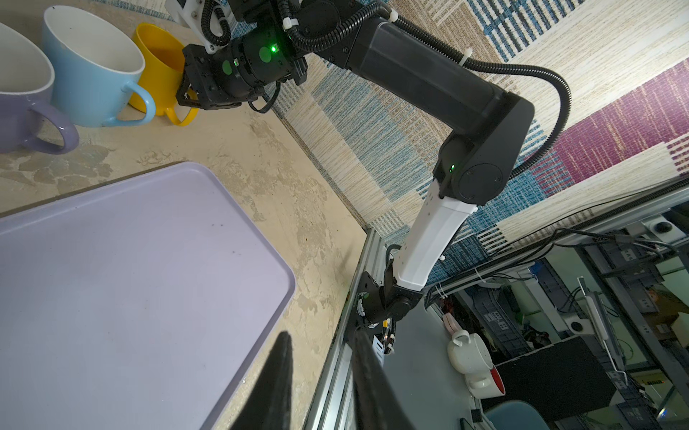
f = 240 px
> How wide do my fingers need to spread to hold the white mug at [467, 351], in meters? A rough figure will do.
Roughly 0.11 m.
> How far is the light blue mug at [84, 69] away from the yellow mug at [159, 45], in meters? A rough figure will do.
roughly 0.15 m
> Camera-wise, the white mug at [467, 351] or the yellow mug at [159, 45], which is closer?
The yellow mug, by the look of it.
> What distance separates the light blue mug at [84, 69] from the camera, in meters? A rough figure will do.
It's 0.25 m away.
